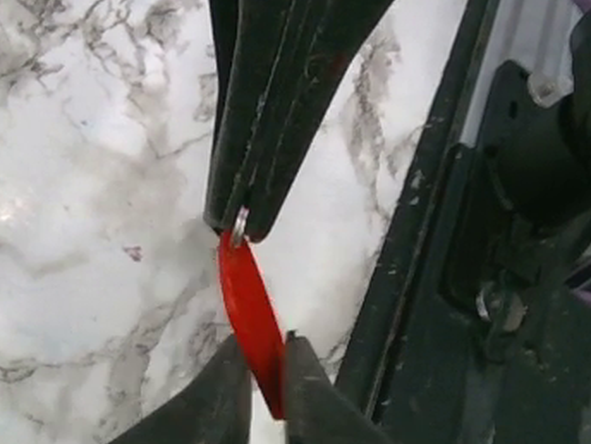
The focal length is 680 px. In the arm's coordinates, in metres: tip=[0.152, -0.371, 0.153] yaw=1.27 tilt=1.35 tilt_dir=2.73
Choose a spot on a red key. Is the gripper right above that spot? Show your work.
Red key: at (251, 315)
Going straight down, the gripper lands at: (267, 352)
Offset right in the image ≈ -0.011 m
Offset up in the image ≈ 0.002 m
Image right, in the arm's axes = (cos(yaw), sin(yaw)) = (cos(1.27), sin(1.27)) = (0.296, 0.955)
Image up, in the arm's axes = (-sin(yaw), cos(yaw)) = (-0.955, 0.296)
Move = offset right * image right + offset up * image up = -0.011 * (0.296, 0.955) + 0.002 * (-0.955, 0.296) = (-0.005, -0.010) m
Target = tip + move = (0.152, -0.371) + (-0.005, -0.010) = (0.147, -0.381) m
Length of the move = sqrt((-0.005)^2 + (-0.010)^2) = 0.011 m
Lined up (within 0.02 m)? 0.011 < 0.02, so yes
